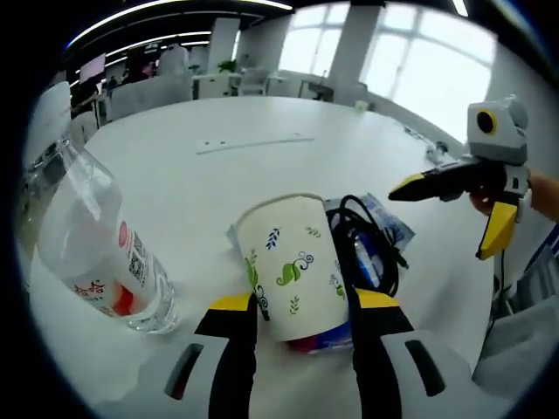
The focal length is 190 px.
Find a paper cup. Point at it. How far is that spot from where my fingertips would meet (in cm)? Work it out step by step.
Where the fingertips would meet: at (293, 286), depth ≈ 12.4 cm
Paper cup: at (288, 262), depth ≈ 9.4 cm
Ahead = object depth − fingertip depth = 9.4 − 12.4 = -3.0 cm
Right of the fingertips ≈ -0.2 cm
Down from the fingertips ≈ -2.6 cm
Total distance = √(ahead² + right² + down²) = √((-3.0)² + (-0.2)² + (-2.6)²) = 4.0 cm
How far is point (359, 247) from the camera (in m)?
0.20
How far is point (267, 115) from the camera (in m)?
0.55
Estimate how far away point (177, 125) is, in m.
0.40
